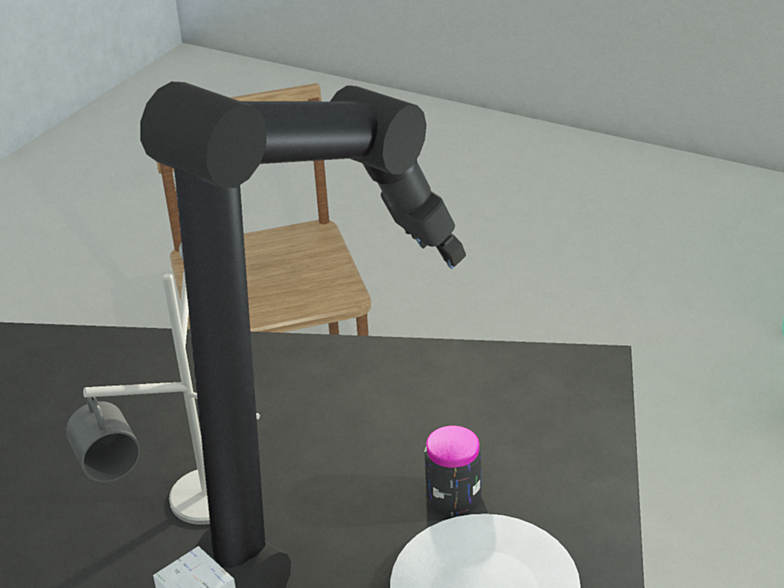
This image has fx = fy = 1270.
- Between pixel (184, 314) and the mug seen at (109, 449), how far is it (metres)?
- About 0.2m
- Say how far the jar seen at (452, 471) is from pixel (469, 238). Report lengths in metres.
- About 2.3m
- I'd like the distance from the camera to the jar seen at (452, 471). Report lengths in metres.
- About 1.8m
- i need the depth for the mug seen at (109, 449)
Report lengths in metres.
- About 1.8m
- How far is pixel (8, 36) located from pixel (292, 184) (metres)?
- About 1.1m
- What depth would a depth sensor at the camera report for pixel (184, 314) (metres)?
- About 1.8m
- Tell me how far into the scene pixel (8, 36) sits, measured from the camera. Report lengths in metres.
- About 4.5m
